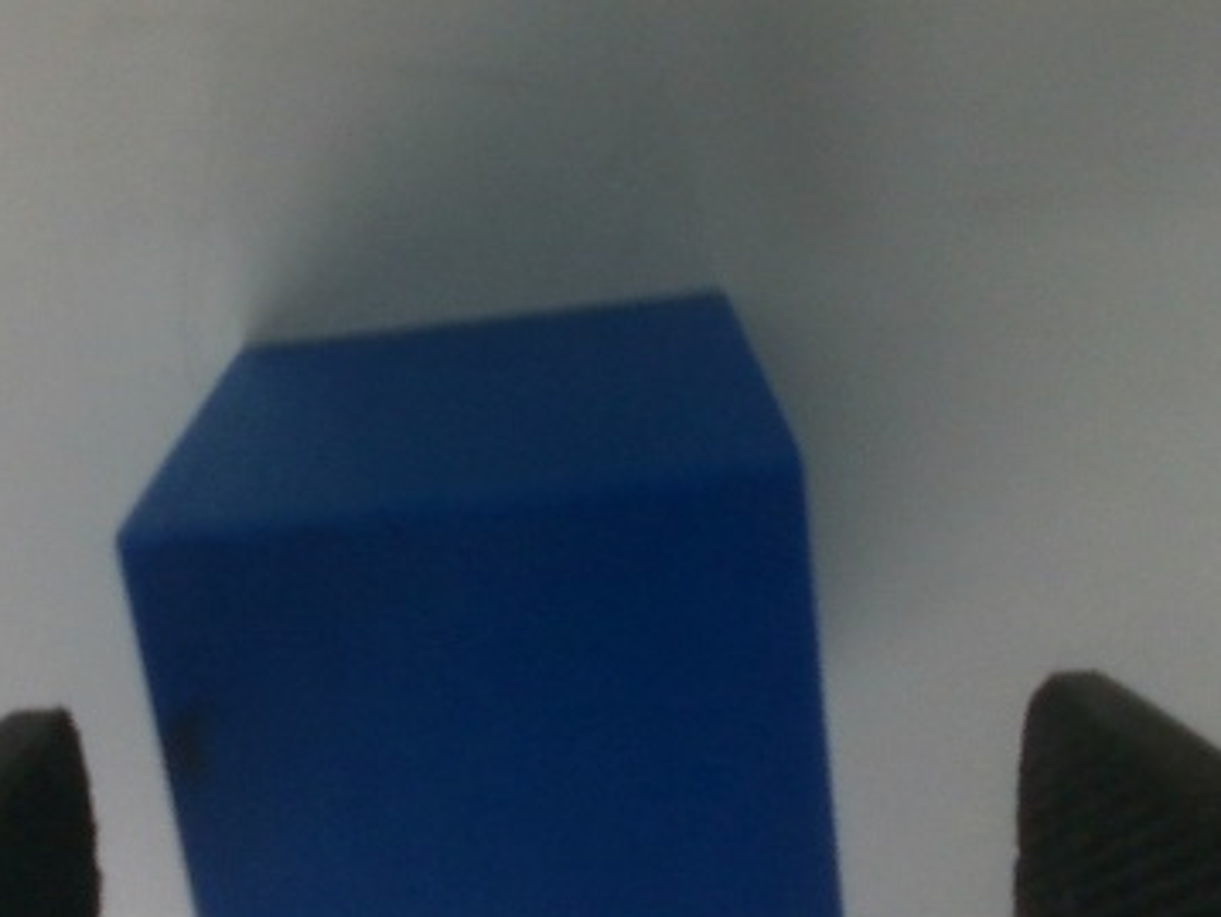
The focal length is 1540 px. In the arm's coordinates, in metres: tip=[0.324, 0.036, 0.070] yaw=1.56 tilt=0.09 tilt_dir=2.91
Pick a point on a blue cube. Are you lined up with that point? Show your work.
Blue cube: at (489, 659)
Spot straight below the gripper: (561, 792)
Error right in the picture ≈ -0.005 m
Error up in the picture ≈ 0.012 m
Picture right, in the arm's axes = (cos(yaw), sin(yaw)) = (cos(1.56), sin(1.56)) = (0.011, 1.000)
Picture up, in the arm's axes = (-sin(yaw), cos(yaw)) = (-1.000, 0.011)
Move = error right · picture right + error up · picture up = -0.005 · (0.011, 1.000) + 0.012 · (-1.000, 0.011) = (-0.012, -0.005) m
Target = tip + move = (0.324, 0.036) + (-0.012, -0.005) = (0.312, 0.031) m
Length of the move = √((-0.012)² + (-0.005)²) = 0.013 m
Lined up (within 0.02 m)? 0.013 < 0.02, so yes
